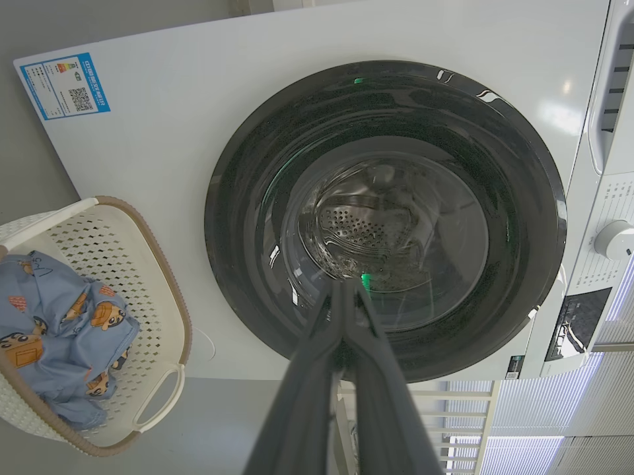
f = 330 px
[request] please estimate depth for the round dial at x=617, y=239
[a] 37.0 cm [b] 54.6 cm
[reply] [a]
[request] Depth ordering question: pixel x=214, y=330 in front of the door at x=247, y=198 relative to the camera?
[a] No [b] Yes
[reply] [a]
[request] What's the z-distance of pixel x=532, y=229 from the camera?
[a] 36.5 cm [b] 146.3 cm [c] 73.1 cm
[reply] [a]
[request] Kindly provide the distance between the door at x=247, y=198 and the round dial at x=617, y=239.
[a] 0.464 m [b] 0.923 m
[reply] [a]
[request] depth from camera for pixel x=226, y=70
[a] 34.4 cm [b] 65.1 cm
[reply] [a]
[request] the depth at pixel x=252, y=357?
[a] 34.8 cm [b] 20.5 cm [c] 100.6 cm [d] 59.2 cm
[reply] [d]
